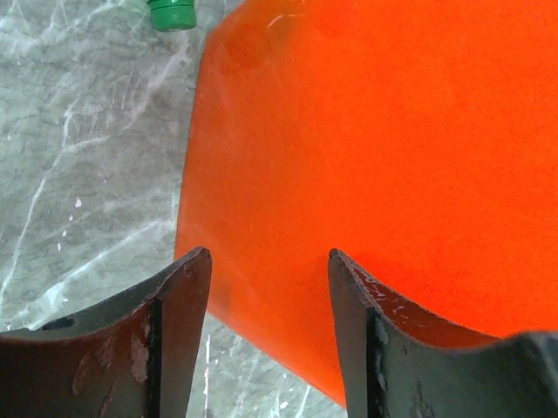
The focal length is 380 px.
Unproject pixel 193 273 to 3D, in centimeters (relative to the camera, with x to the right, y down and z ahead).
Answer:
(-2.7, 2.1, 12.1)

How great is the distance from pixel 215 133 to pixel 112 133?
0.08m

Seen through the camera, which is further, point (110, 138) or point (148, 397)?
point (110, 138)

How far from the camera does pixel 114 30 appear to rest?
0.848ft

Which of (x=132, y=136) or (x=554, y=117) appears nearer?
(x=554, y=117)

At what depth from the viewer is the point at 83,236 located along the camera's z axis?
251 mm

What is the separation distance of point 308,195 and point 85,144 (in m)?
0.17

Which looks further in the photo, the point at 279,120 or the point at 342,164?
the point at 279,120

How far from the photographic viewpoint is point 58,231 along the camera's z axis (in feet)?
0.80

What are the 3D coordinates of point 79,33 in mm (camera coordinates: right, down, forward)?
(-130, -114, 245)

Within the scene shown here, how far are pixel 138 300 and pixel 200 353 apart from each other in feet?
0.79

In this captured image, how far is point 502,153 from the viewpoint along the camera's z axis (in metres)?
0.12

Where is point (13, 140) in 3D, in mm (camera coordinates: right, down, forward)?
(-159, -41, 226)

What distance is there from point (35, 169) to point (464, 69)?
240mm

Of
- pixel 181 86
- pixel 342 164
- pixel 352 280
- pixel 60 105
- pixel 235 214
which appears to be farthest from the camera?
pixel 181 86

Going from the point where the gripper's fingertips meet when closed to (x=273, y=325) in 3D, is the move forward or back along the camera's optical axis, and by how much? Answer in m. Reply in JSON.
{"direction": "forward", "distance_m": 0.039}

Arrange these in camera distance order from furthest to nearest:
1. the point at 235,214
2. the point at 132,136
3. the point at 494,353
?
the point at 132,136 > the point at 235,214 > the point at 494,353

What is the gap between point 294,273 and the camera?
17.7 cm

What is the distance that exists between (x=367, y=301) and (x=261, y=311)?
11.4 cm

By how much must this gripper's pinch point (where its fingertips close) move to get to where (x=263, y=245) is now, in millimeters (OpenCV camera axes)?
(-4, 0, 44)

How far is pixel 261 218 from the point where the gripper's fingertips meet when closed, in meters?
0.05

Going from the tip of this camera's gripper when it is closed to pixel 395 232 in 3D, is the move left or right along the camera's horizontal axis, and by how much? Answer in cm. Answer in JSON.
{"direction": "right", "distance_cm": 4.8}

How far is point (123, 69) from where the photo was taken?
263 mm

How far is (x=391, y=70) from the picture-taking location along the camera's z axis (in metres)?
0.15

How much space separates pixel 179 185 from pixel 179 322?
7.78 inches

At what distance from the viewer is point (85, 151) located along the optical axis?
0.25 m

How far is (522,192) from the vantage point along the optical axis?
0.11 meters
